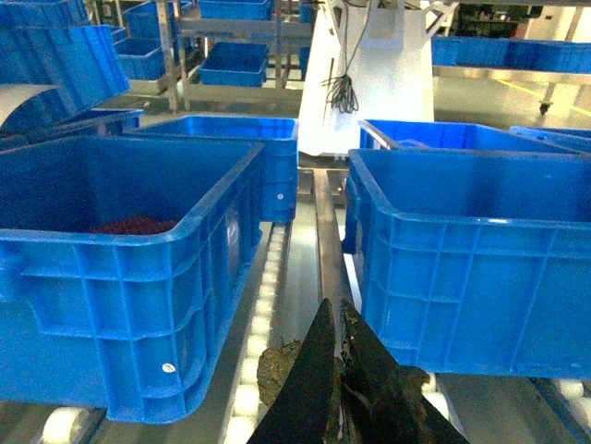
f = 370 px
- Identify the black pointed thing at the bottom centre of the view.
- It looks like the robot's own gripper, with its dark fingers reaching into view.
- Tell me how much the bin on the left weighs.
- I can't tell how much the left bin weighs just from this photo.
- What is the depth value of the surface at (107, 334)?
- 264 mm
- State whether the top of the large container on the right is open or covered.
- Open at the top.
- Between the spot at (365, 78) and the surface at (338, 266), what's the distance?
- 951 mm
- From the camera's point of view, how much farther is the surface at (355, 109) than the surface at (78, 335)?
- 1054 mm
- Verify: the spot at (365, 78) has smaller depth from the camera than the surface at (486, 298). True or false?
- False
